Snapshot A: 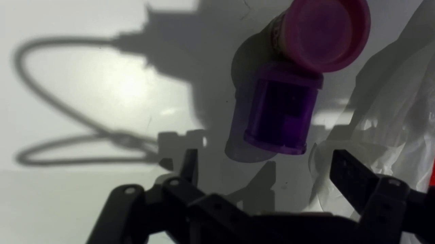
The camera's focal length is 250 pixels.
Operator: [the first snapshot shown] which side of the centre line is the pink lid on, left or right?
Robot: right
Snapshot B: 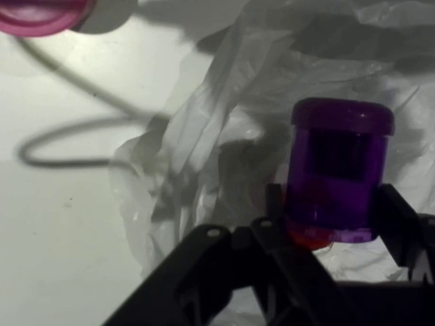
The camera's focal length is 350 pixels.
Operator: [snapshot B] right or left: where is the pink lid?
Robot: left
